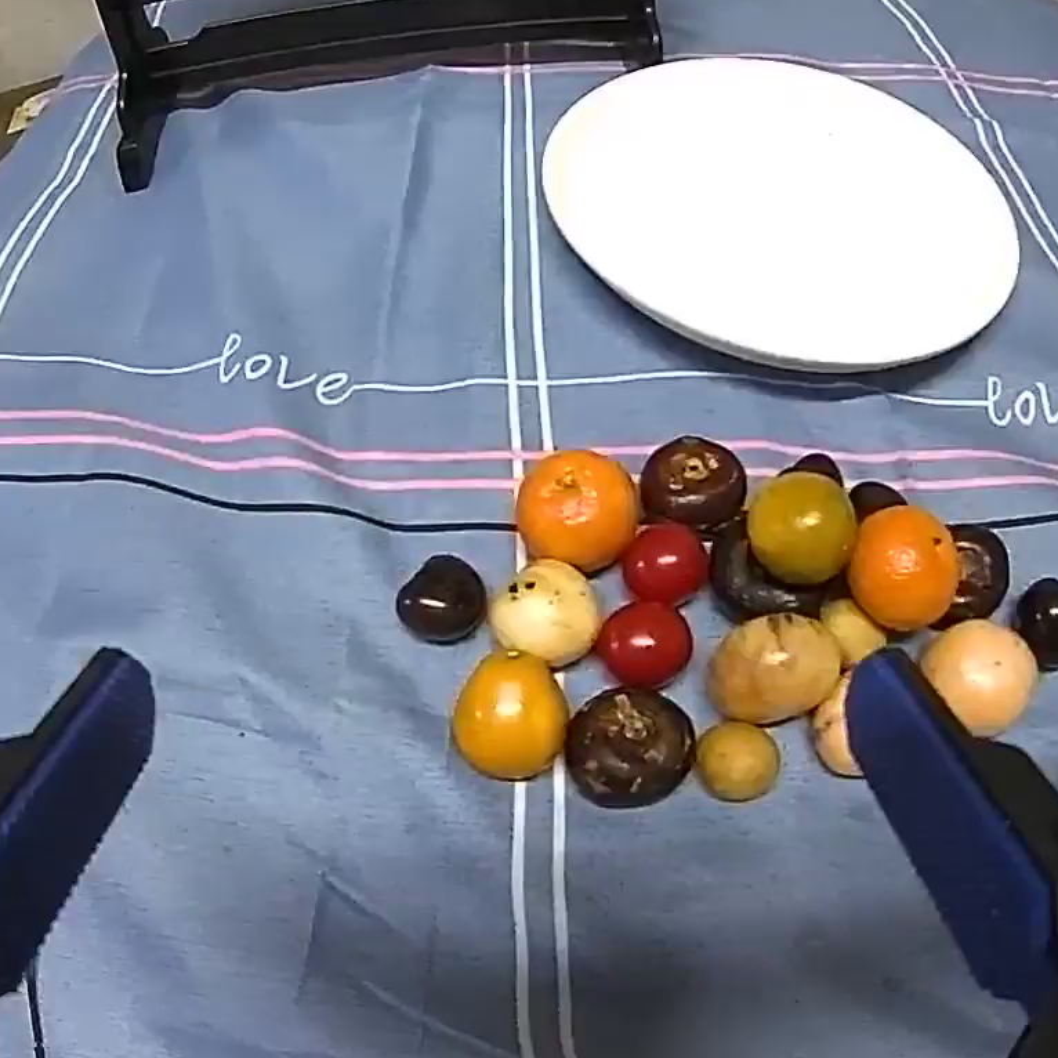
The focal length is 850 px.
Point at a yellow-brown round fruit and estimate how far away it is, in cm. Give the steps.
Pixel: (508, 720)
Edges: (452, 716), (566, 716)
Apparent size = 566 - 452 = 114 px
Real size ≈ 3.7 cm
Distance = focal length × real size / apparent size = 850 × 3.7 / 114 = 27.6 cm
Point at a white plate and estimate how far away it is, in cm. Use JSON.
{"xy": [785, 216], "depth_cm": 43.4}
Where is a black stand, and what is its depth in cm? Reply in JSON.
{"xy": [362, 35], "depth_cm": 52.0}
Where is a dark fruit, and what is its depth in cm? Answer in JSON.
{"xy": [631, 745], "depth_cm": 25.9}
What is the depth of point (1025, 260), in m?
0.401
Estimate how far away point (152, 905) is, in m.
0.238
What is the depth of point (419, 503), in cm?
34.4
